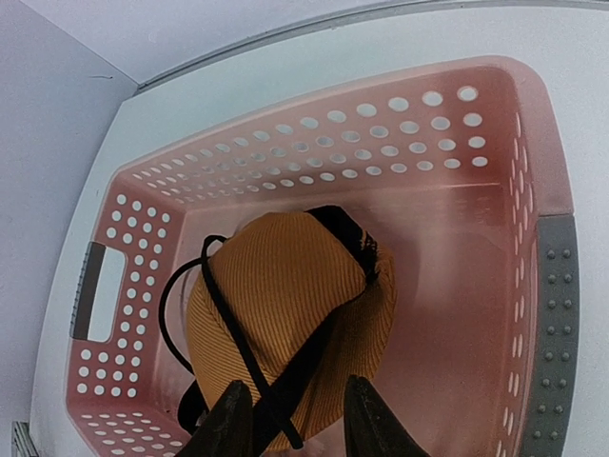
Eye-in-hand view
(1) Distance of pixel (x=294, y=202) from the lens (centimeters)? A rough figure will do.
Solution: 23
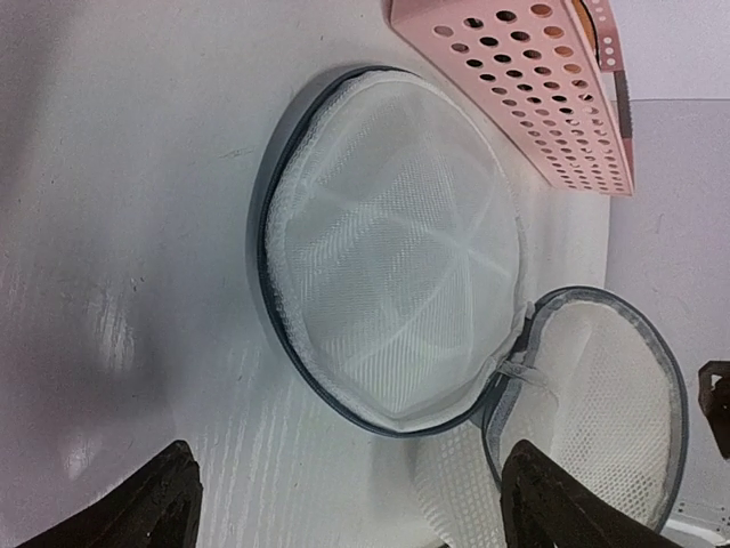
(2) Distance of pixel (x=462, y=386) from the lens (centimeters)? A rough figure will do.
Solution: 17
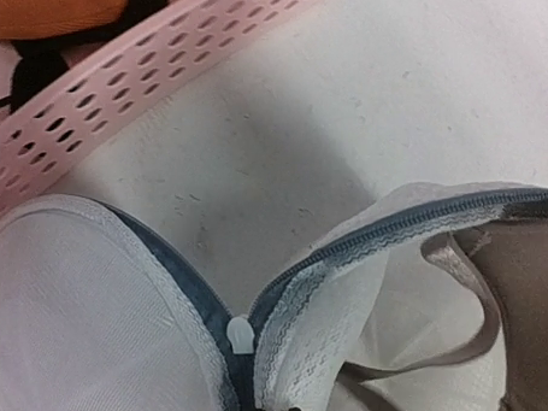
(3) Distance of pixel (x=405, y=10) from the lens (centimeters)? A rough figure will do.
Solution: 25
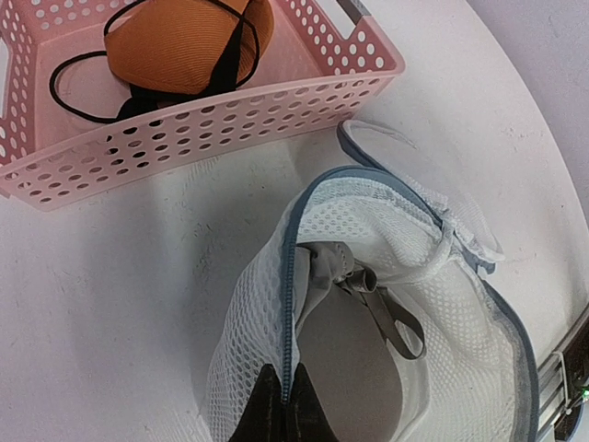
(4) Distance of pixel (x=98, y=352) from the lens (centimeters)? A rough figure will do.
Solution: 17
